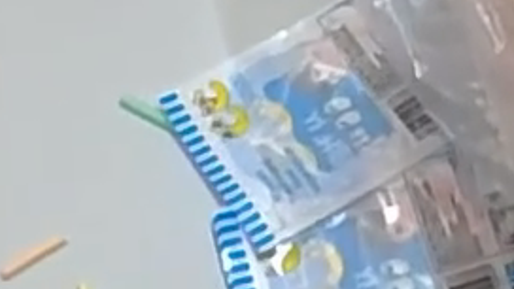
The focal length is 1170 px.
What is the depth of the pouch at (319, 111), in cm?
37.9
